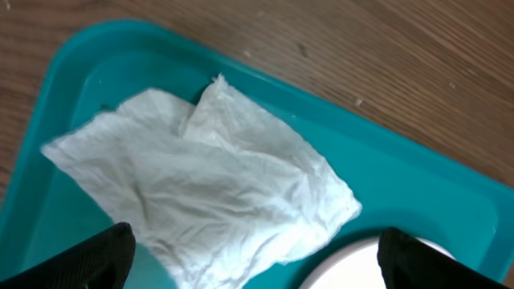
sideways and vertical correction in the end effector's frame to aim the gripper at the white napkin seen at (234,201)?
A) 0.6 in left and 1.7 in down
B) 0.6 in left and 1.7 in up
A)
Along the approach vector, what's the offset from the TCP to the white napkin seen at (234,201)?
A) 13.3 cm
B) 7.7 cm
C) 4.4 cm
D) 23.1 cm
B)
